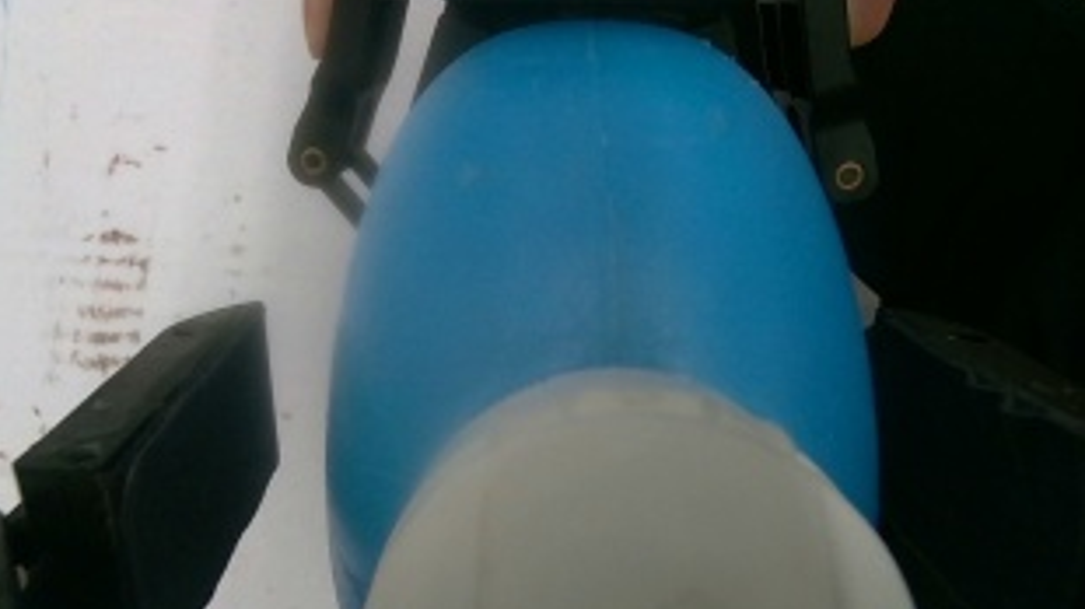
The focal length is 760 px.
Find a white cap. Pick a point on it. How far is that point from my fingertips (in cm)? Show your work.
Where the fingertips would meet: at (552, 345), depth ≈ 11.4 cm
White cap: at (631, 565), depth ≈ 4.9 cm
Forward = object depth - fingertip depth = 4.9 - 11.4 = -6.5 cm
Right of the fingertips ≈ 0.0 cm
Down from the fingertips ≈ 1.0 cm
Straight-line distance = √(forward² + right² + down²) = √((-6.5)² + 0.0² + 1.0²) = 6.6 cm
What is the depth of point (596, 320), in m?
0.067
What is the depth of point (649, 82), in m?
0.077
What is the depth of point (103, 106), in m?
0.337
